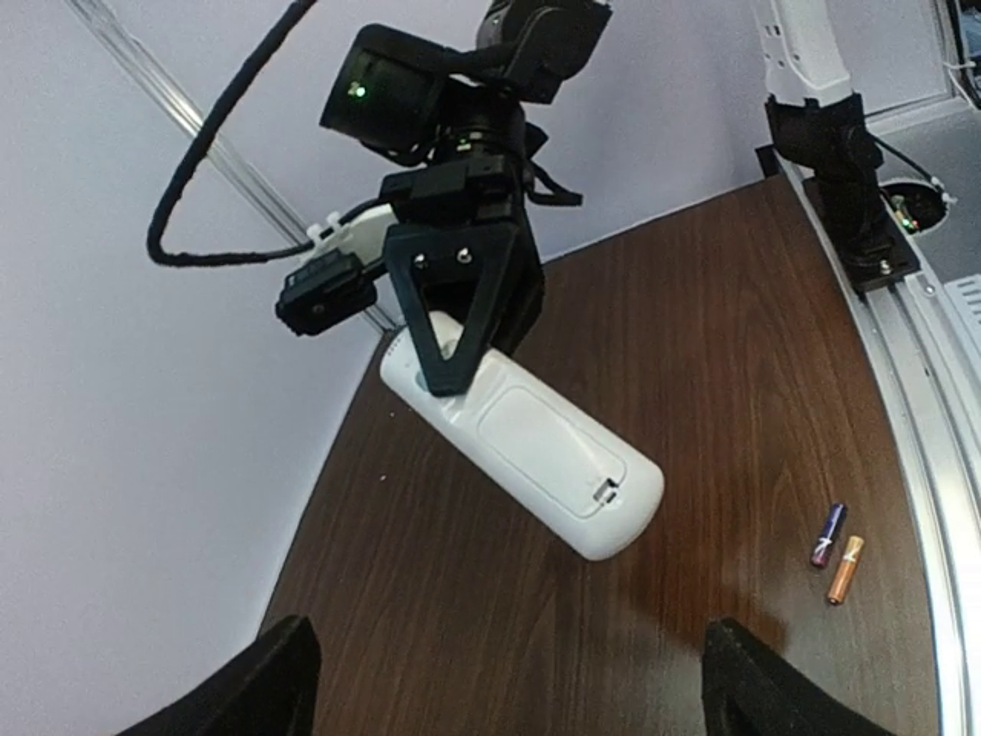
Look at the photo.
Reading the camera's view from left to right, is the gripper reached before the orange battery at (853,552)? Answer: yes
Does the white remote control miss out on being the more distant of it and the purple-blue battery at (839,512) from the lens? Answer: yes
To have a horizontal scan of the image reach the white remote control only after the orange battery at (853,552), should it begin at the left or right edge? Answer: right
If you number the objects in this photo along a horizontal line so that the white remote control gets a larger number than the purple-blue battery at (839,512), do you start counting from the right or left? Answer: right
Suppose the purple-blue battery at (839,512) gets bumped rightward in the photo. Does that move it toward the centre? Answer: no
